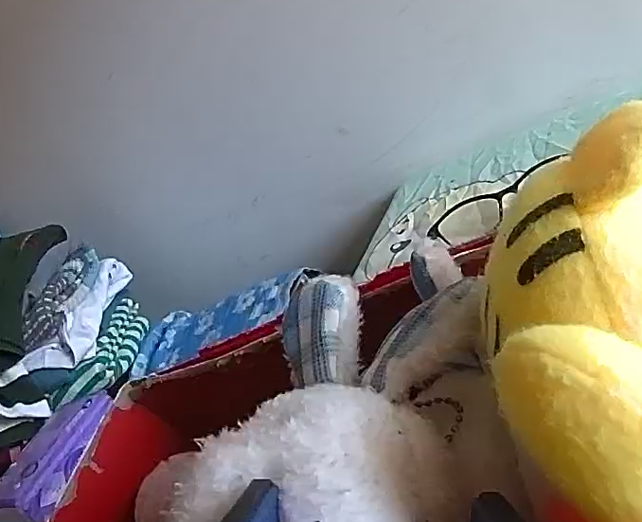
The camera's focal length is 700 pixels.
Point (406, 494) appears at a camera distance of 0.13 m.
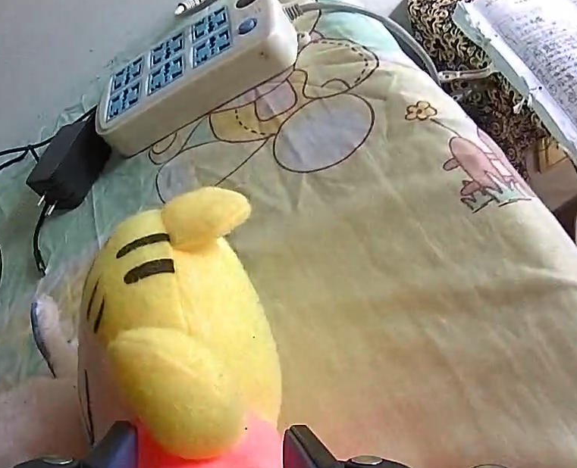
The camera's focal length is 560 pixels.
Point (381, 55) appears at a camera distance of 0.36 m.
